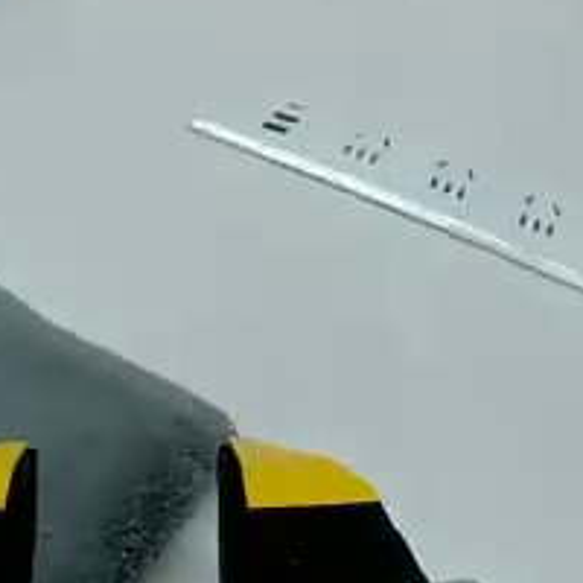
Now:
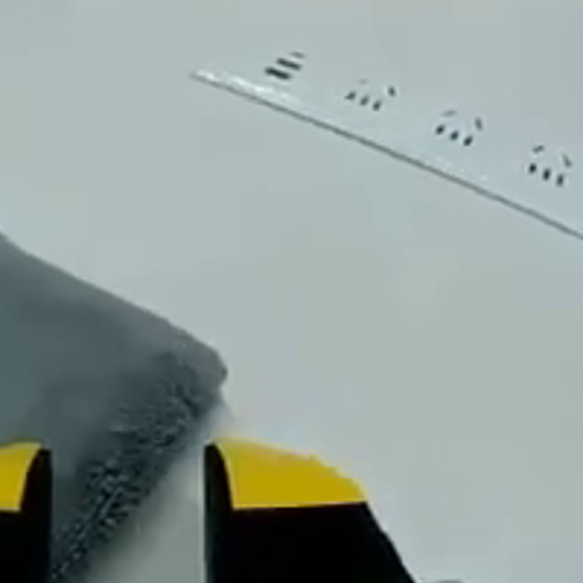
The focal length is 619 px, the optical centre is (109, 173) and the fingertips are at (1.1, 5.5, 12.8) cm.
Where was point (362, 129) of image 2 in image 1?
[355, 182]
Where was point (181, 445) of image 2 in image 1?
[196, 503]
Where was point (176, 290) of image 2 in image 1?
[188, 351]
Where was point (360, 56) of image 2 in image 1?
[352, 105]
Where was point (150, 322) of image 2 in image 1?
[154, 382]
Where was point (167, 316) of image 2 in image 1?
[171, 378]
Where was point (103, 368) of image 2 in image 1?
[115, 428]
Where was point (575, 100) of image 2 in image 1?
[562, 147]
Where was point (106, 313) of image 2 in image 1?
[112, 373]
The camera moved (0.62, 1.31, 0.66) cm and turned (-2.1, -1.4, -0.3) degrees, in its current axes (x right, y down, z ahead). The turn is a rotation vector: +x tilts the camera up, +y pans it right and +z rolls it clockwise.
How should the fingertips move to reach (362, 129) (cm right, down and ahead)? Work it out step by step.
In image 1: (355, 182)
Lens distortion: too large to triangulate
Depth by eye ≈ 23.5 cm
Right of the camera ≈ 10.3 cm
Down from the camera ≈ -1.8 cm
Offset = (right, down, depth) - fingertips = (10.3, -1.8, 23.5) - (1.1, 5.5, 12.8) = (9.2, -7.3, 10.7) cm
Between the fingers? no
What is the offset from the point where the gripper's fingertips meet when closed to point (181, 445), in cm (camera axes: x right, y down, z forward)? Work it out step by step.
In image 1: (196, 503)
Lens distortion: too large to triangulate
Depth by eye ≈ 14.6 cm
Right of the camera ≈ 1.8 cm
Down from the camera ≈ 6.9 cm
Offset = (right, down, depth) - fingertips = (1.8, 6.9, 14.6) - (1.1, 5.5, 12.8) = (0.7, 1.4, 1.8) cm
Between the fingers? no
